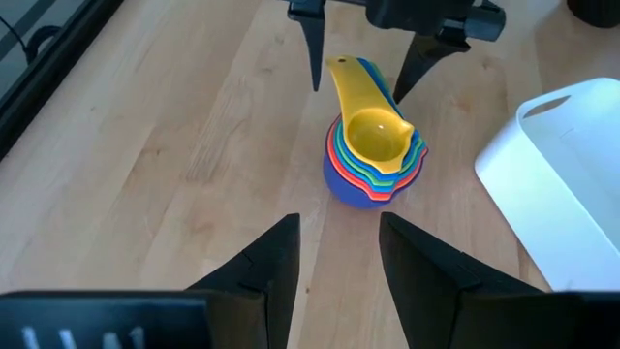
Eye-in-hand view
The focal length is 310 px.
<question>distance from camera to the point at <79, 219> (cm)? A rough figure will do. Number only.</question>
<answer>27</answer>
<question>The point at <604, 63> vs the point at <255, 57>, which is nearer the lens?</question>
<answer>point at <255, 57></answer>
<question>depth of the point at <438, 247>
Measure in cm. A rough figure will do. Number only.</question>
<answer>8</answer>
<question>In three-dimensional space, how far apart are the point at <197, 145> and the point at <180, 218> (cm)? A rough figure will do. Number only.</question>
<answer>8</answer>
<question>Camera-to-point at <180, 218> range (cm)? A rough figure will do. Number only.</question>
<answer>28</answer>
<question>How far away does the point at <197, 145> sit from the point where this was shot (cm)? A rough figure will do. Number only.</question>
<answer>31</answer>
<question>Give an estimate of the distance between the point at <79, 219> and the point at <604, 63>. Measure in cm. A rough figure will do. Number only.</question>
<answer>65</answer>
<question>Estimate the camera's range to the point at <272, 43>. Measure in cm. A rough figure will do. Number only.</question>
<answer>38</answer>
